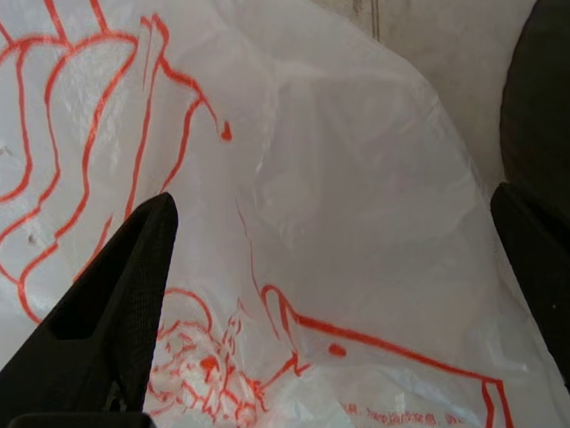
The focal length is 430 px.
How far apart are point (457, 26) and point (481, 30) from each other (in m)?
0.011

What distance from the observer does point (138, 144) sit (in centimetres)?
21.4

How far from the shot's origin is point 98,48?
0.198 metres

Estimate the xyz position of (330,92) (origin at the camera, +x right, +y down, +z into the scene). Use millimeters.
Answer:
(20, -53, 190)

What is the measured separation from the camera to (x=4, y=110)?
0.217 metres

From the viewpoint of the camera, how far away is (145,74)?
19.7 centimetres

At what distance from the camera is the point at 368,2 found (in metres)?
0.185

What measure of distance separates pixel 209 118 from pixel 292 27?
0.054m

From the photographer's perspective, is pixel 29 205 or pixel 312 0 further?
pixel 29 205

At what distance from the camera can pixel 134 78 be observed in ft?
0.652

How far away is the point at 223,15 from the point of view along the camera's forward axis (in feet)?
0.614

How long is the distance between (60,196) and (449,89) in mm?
205

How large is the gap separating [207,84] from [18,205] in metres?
0.130

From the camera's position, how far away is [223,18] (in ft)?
0.615

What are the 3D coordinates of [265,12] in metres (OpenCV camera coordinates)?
(-0.008, -0.085, 0.186)

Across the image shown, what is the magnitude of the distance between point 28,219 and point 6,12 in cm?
10.5

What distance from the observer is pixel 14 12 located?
194 mm

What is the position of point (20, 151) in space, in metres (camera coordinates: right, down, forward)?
(-0.135, -0.032, 0.227)

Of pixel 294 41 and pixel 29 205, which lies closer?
pixel 294 41
